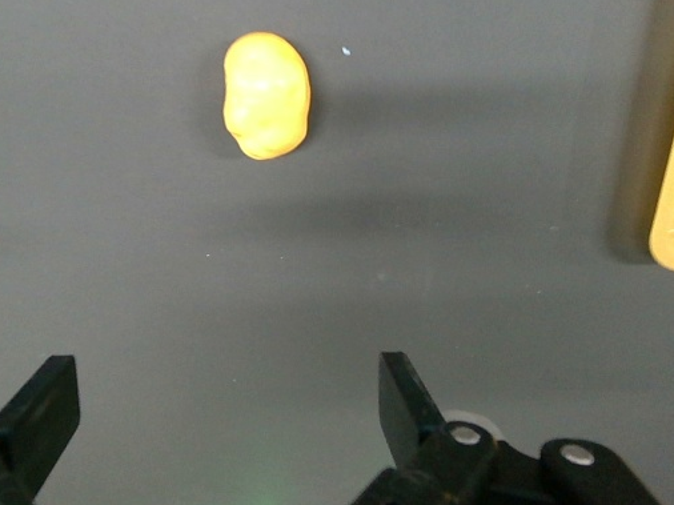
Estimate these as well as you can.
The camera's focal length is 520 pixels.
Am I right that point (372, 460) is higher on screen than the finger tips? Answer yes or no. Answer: no
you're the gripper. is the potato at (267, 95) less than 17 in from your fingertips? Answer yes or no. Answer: yes
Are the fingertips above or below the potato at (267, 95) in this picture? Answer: below
